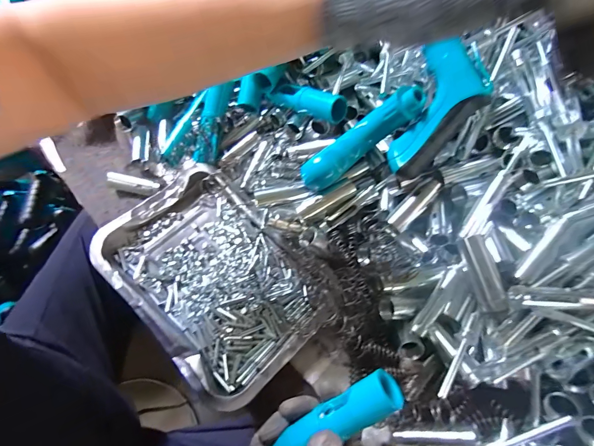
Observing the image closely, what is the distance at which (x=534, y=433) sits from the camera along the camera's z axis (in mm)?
272

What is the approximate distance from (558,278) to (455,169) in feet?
0.45

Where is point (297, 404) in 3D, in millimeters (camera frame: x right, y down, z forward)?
(0, 156, 278)

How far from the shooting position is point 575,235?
0.29m

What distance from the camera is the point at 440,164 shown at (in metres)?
0.35

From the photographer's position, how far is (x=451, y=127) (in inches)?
12.17

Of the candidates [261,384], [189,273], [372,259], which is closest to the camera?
[261,384]

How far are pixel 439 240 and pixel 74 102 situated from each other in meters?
0.35

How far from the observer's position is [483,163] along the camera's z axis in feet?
1.15

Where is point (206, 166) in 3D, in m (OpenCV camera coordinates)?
(-0.118, -0.074, 0.424)

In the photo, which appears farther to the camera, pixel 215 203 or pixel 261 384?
pixel 215 203

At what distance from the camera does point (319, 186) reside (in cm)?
36.1

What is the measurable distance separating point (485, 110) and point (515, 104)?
32mm

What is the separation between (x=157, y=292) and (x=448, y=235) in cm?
32.8

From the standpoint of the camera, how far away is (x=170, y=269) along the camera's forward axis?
0.39 m

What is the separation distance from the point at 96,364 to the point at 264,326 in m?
0.35

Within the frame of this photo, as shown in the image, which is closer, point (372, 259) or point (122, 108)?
point (122, 108)

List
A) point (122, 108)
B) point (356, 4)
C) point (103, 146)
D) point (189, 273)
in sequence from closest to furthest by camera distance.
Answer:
point (356, 4) → point (122, 108) → point (189, 273) → point (103, 146)

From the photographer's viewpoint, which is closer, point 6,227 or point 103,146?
point 103,146

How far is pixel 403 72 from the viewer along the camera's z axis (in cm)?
36.8

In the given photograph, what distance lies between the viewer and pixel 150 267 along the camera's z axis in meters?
0.39

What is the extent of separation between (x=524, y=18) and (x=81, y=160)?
0.57 m

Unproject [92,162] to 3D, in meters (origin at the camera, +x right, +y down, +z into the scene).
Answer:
(-0.297, -0.088, 0.469)
